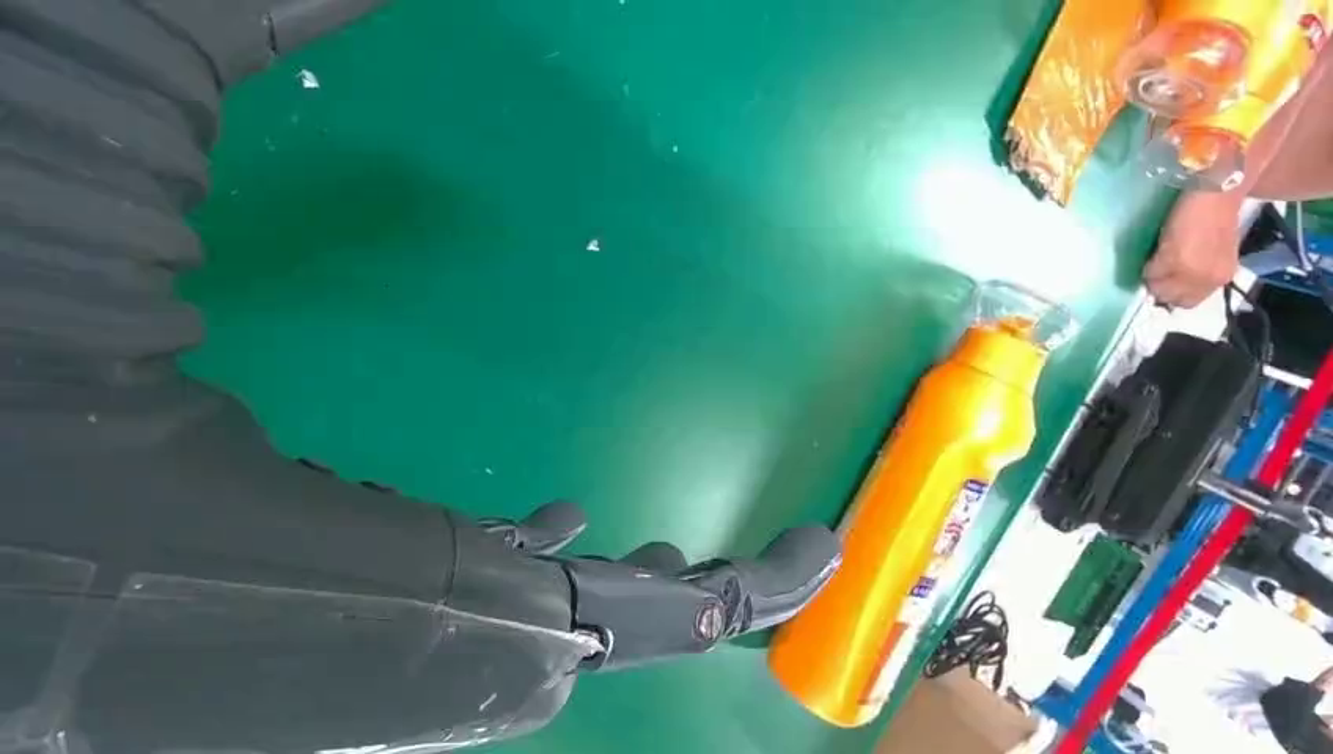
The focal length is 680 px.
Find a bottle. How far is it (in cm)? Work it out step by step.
Location: (964, 431)
Opposite edges: (807, 708), (1040, 299)
Span in pixels = √((1040 − 807)² + (708 − 299)²) = 471 px
Actual span ≈ 29.3 cm
Depth = focal length × actual span ÷ span in pixels = 680 × 29.3 ÷ 471 = 42.3 cm
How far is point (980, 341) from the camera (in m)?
0.42
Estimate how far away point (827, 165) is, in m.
0.31
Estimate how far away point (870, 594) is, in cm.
42.2
